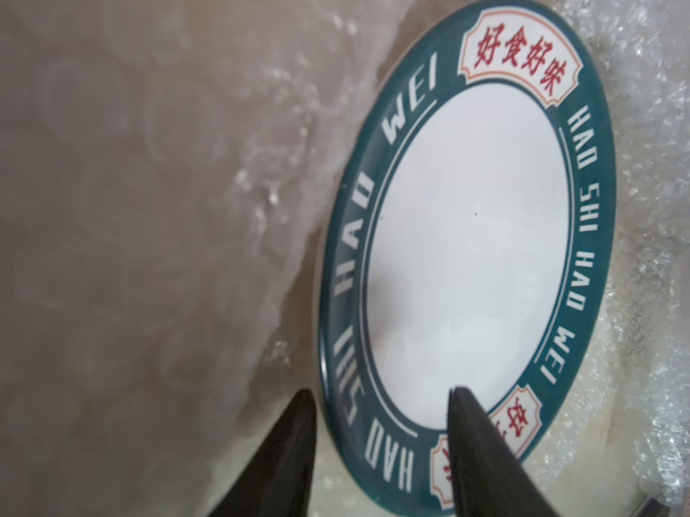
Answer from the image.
To point straight at the bubble wrap sheet @ column 133, row 64, the robot's hand shifts in its camera picture up.
The side offset from the fingertips to the bubble wrap sheet @ column 133, row 64 works out to 51 mm left.
The approach-axis offset between the TCP and the bubble wrap sheet @ column 133, row 64 is 14 mm.
